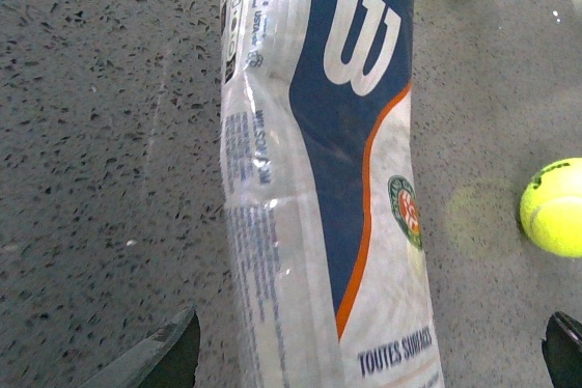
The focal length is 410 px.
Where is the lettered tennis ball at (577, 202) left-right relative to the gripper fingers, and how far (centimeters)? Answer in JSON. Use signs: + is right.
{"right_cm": 14.5}
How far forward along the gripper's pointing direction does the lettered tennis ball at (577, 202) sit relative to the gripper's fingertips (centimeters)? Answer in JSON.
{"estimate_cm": 15.5}
